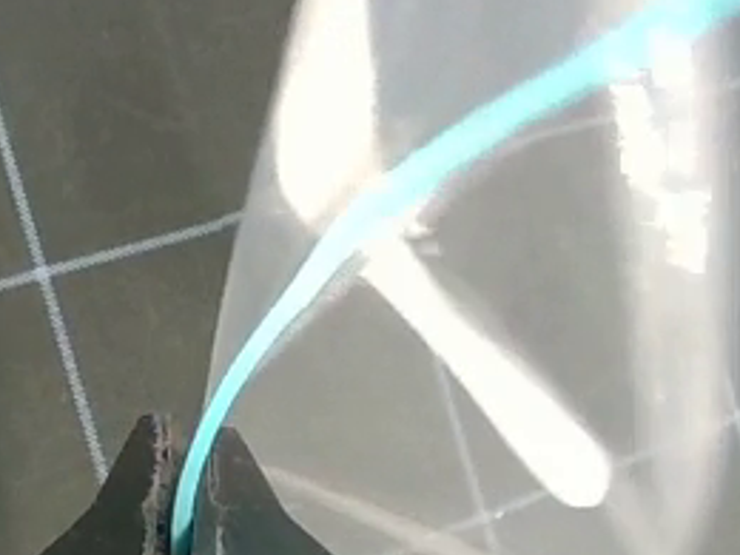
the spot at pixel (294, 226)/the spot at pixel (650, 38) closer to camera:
the spot at pixel (294, 226)
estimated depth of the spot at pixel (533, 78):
0.379 m
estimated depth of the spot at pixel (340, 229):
0.341 m
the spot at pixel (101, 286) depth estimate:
0.303 m
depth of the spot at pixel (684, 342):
0.390 m
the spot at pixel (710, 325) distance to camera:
0.396 m
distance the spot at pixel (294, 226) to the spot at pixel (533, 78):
0.101 m
